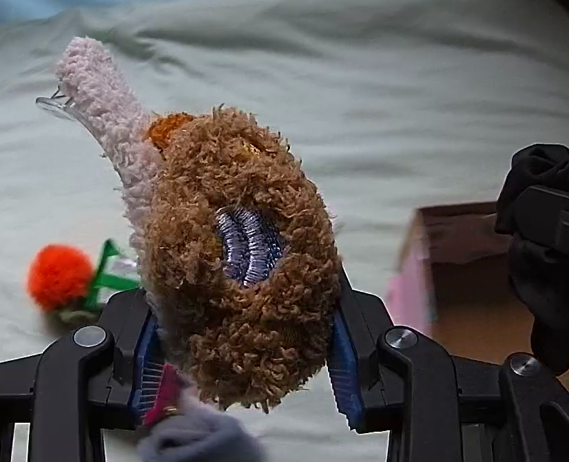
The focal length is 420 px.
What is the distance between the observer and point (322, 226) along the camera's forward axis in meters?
0.093

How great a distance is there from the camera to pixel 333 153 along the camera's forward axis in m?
0.458

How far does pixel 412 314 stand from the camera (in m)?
0.298

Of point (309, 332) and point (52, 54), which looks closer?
point (309, 332)

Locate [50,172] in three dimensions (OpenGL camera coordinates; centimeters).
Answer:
(-28.4, 6.4, -45.7)

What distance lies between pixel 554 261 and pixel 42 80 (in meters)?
0.663

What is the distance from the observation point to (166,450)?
25.9 centimetres

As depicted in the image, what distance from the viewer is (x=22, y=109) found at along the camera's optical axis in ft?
1.677

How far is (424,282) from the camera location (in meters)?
0.283

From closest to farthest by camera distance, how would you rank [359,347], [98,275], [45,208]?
[359,347] < [98,275] < [45,208]

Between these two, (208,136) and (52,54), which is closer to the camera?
(208,136)

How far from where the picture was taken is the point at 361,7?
53.3 centimetres

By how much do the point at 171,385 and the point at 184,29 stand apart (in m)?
0.466

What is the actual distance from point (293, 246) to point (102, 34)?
0.625m

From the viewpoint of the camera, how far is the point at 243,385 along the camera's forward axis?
0.086 metres

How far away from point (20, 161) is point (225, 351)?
514mm

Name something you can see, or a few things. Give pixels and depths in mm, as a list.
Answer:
- brown plush toy (240, 260): 86 mm

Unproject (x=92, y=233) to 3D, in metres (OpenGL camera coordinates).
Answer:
(-0.202, -0.008, -0.418)
